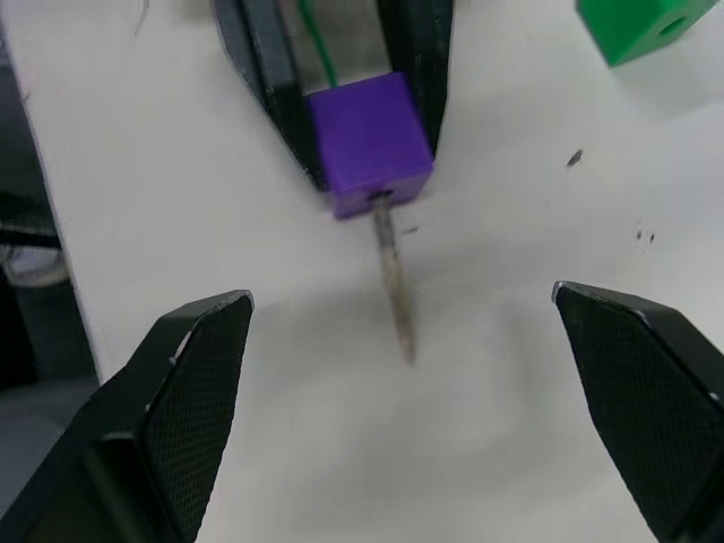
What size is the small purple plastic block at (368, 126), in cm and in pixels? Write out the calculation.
True span ~ 2.9 cm
Edge pixels: (358, 83), (385, 192)
Apparent span = sqrt((385 - 358)**2 + (192 - 83)**2) = 112 px
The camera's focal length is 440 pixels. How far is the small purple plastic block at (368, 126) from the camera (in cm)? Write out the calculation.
Depth = focal length * true span / apparent span = 440 * 2.9 / 112 = 11.4 cm
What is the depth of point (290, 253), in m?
0.133
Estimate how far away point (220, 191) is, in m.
0.136
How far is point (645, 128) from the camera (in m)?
0.153
